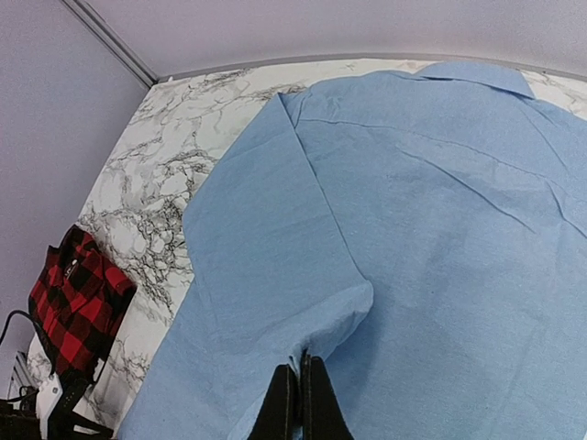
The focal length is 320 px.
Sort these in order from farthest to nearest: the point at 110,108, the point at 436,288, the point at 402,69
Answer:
the point at 110,108
the point at 402,69
the point at 436,288

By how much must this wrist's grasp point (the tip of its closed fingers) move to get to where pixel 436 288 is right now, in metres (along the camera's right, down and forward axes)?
(0.129, 0.010, 0.155)

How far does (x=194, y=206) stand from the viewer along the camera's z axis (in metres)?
0.40

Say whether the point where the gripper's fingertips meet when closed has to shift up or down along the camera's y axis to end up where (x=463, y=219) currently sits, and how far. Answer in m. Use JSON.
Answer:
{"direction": "up", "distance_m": 0.050}

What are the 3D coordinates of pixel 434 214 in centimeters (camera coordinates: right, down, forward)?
(13.6, -0.3, 27.0)

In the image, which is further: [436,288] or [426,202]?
[426,202]

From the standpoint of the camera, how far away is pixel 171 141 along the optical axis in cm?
51.1

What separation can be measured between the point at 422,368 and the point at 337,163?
8.77 inches

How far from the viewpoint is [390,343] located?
24.6 centimetres

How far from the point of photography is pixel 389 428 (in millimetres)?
214

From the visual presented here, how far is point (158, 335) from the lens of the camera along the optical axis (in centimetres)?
35.2

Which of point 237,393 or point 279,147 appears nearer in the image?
point 237,393

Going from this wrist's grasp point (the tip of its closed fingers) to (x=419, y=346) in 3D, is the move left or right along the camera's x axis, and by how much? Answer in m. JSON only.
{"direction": "right", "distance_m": 0.111}

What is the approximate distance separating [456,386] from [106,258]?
0.48m

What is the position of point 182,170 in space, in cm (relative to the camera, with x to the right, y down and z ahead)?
(-15.9, -7.1, 46.3)

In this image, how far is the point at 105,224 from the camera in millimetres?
498

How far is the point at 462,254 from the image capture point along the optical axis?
248 millimetres

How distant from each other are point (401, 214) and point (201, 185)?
25.4 cm

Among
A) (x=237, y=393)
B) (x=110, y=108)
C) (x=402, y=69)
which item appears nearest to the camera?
(x=237, y=393)

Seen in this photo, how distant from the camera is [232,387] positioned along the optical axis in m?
0.28

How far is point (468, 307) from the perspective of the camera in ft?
0.76

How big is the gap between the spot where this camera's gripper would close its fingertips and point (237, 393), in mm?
216

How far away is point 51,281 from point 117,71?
19.54 inches

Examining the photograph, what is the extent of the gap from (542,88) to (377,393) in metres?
0.39

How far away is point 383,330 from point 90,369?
399 mm

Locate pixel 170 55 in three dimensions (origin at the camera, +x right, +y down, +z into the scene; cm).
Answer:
(-25.1, -35.1, 59.3)

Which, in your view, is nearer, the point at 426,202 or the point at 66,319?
the point at 426,202
